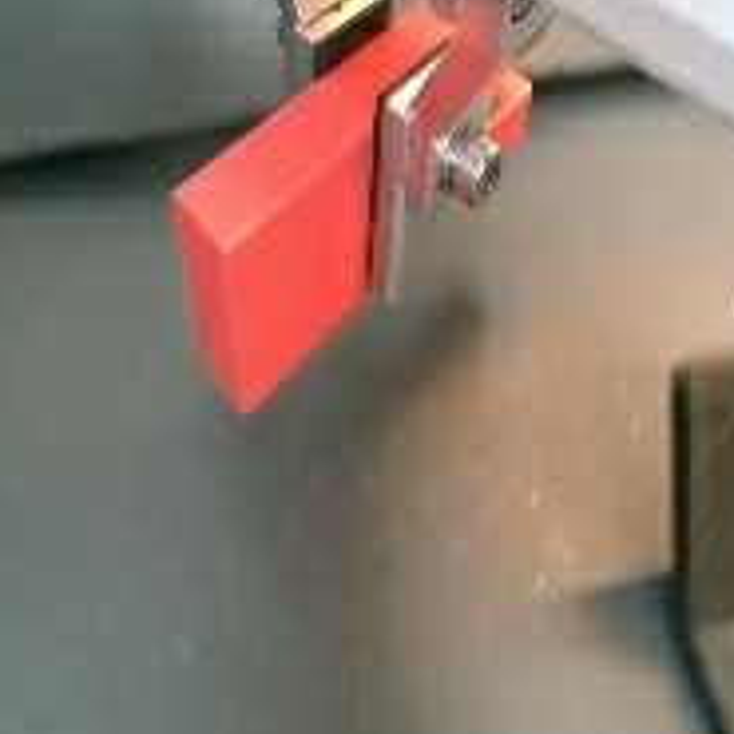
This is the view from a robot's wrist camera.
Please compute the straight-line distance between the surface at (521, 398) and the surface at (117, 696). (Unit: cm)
approx. 11.1 cm
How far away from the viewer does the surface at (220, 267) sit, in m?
approx. 0.109 m
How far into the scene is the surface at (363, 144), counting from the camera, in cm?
approx. 12.3 cm
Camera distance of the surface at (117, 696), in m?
approx. 0.126 m
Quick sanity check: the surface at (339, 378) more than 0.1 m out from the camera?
yes
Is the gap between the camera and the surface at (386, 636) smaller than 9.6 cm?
no
